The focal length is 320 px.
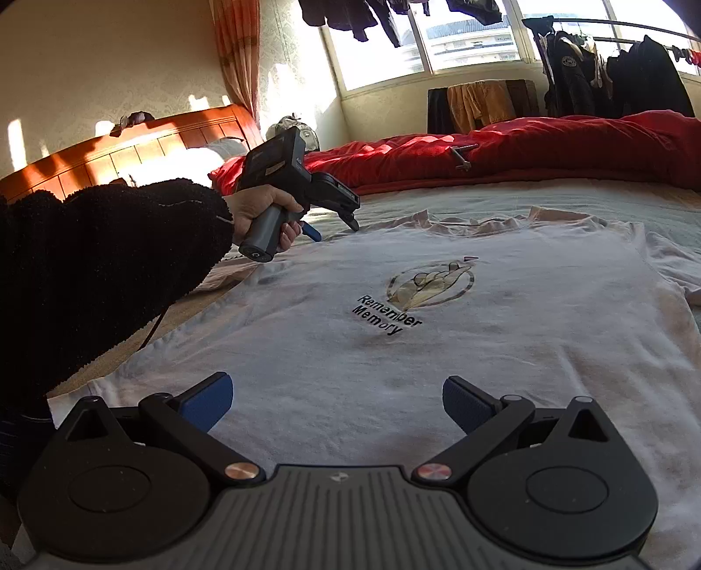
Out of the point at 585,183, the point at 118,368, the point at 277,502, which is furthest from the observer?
the point at 585,183

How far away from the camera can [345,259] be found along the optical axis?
394 mm

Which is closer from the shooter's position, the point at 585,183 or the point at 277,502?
the point at 277,502

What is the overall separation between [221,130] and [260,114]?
368 millimetres

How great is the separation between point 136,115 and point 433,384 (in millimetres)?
1580

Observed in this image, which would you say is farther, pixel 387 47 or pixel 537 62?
pixel 387 47

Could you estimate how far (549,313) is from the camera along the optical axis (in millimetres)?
191

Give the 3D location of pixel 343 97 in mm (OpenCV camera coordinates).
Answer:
(41, -1749, 2426)

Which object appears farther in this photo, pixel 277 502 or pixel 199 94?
pixel 199 94

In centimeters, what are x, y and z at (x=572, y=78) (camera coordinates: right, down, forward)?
(99.7, -95.1, 86.9)

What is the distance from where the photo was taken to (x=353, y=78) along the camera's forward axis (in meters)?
2.302

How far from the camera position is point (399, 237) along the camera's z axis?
16.92 inches

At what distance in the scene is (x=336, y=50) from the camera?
2.211 meters

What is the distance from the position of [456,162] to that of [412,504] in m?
0.804

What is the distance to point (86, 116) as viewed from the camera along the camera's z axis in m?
0.908

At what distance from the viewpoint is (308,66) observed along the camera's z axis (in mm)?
2086

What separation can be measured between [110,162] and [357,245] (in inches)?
48.28

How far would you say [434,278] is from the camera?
11.31 inches

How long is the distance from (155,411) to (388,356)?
0.156 metres

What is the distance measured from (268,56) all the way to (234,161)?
1139 millimetres

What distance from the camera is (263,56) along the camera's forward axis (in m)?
1.685

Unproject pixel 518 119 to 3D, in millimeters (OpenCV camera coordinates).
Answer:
(558, -564, 790)

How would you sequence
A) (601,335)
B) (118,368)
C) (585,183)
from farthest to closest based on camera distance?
(585,183) → (118,368) → (601,335)
